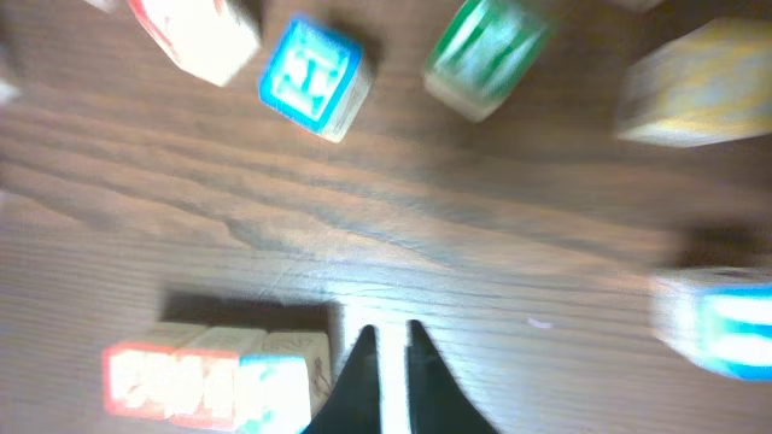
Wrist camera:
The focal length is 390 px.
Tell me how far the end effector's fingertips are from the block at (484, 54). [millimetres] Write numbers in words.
One hundred nine millimetres
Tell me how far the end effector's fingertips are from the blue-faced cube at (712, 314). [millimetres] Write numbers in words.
One hundred twenty-one millimetres
